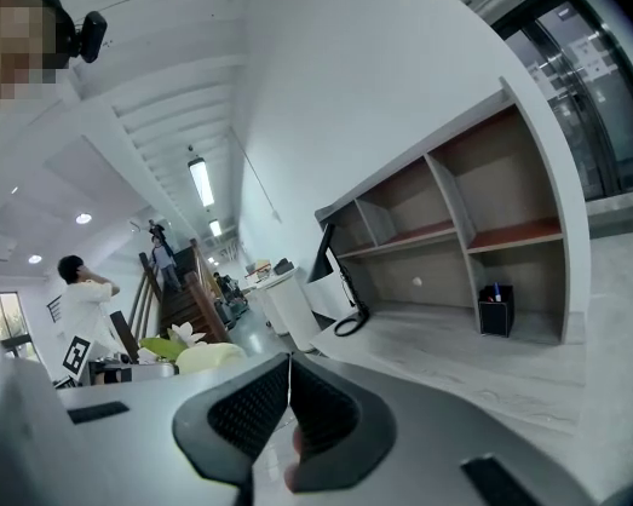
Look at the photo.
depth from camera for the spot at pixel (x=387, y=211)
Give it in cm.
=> The camera is 75.5 cm from the spot at pixel (x=387, y=211).
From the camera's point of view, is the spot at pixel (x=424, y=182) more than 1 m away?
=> no
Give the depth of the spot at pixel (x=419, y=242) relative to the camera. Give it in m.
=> The spot at pixel (x=419, y=242) sits about 0.666 m away.
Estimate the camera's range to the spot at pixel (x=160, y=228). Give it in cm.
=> It's 406.0 cm away.
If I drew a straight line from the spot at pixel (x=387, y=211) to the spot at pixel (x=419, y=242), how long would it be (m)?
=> I get 0.186 m.
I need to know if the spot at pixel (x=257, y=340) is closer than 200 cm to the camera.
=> no
